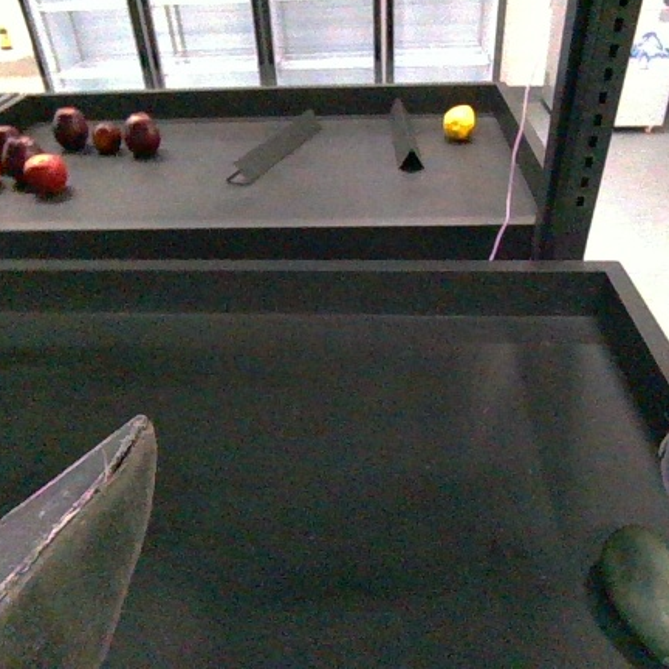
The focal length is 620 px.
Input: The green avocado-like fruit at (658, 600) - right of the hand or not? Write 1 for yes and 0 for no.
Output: 1
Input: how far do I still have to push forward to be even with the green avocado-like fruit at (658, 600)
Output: 19.9 cm
